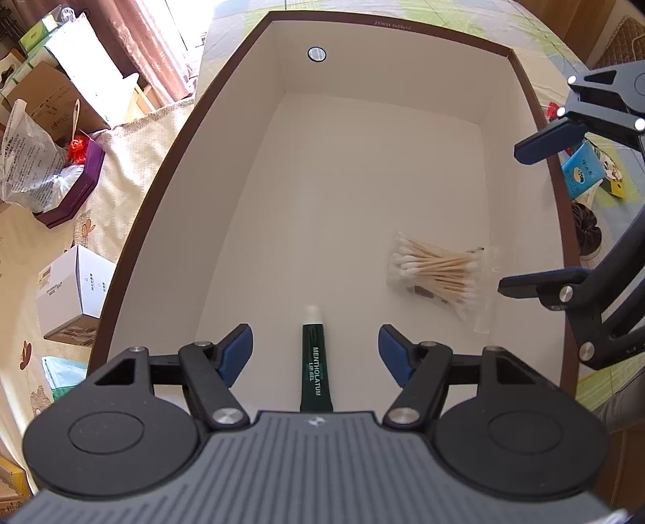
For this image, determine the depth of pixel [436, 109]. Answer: 298mm
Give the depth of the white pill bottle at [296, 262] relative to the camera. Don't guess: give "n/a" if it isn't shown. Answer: n/a
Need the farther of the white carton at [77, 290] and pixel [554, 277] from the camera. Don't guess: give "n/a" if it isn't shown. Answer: the white carton at [77, 290]
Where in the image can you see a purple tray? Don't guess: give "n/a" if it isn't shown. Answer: [77, 194]
